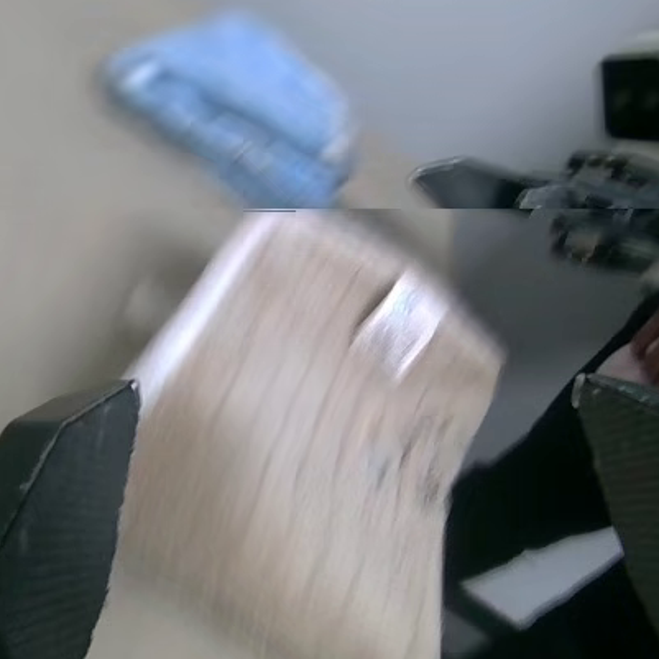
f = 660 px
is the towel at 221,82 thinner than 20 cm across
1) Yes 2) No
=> 1
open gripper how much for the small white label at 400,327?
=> 2.5 cm.
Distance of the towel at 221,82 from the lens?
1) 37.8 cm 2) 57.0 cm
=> 1
